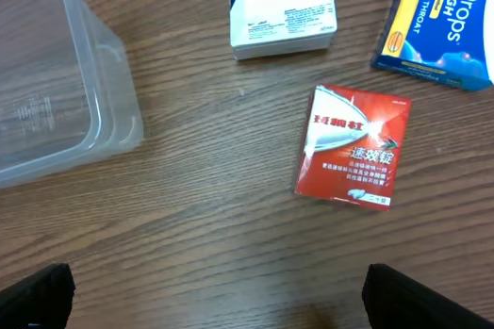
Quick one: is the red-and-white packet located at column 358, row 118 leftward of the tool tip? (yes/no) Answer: No.
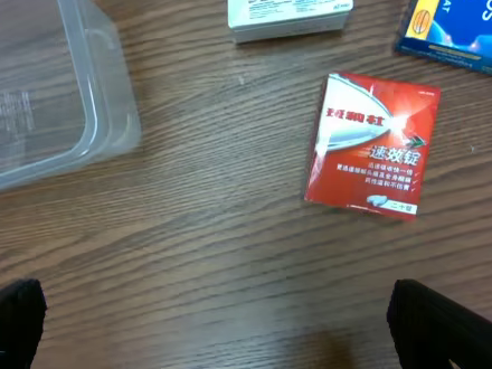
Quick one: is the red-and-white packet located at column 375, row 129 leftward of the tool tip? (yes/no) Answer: No.
